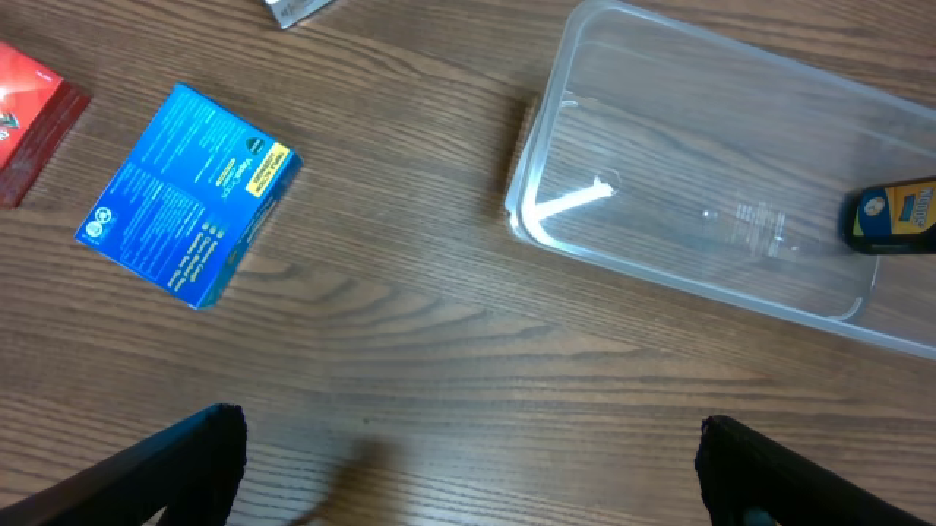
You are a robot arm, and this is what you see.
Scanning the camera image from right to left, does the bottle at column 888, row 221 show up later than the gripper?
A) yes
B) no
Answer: B
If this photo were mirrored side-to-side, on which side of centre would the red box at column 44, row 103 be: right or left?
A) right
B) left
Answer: A
